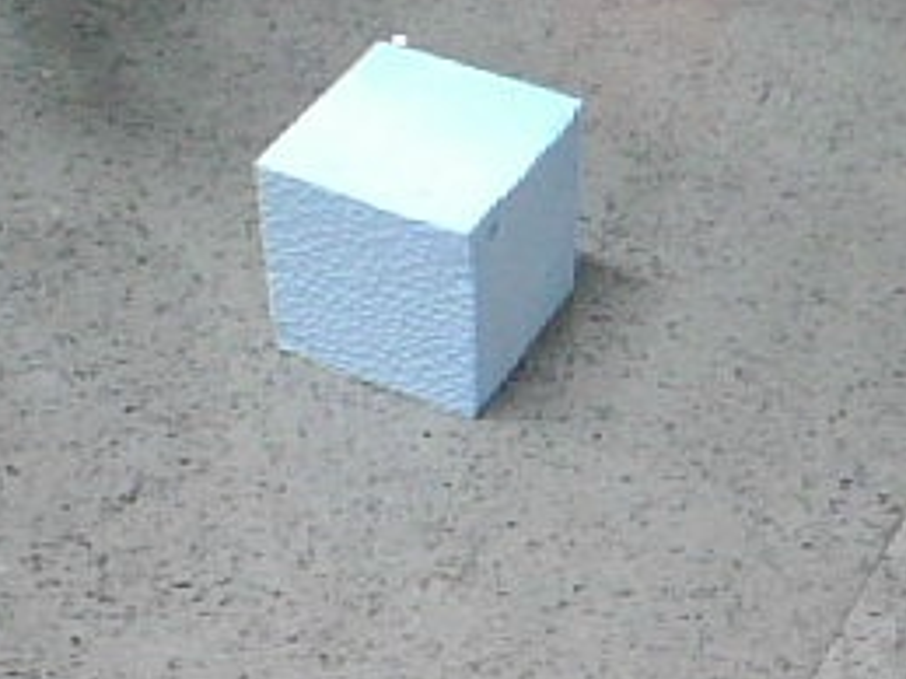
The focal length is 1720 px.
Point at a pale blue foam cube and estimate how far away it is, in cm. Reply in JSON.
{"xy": [421, 194], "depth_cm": 40.3}
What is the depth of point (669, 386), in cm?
44.8
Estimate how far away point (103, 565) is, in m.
0.404
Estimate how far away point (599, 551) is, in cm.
41.0
